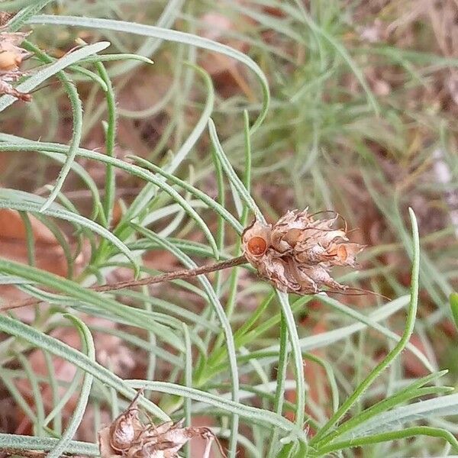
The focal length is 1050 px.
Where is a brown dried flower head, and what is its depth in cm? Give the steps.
Pixel: (149, 437)
Edge pixels: (98, 435), (214, 438)
Size in the image = √((214 − 98)² + (438 − 435)²) = 116 px
Actual size ≈ 1.2 cm
Distance from the camera = focal length × actual size / size in the image = 1050 × 1.2 / 116 = 10.9 cm
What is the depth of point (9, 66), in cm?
10.0
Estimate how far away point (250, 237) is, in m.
0.112
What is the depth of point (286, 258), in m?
0.111
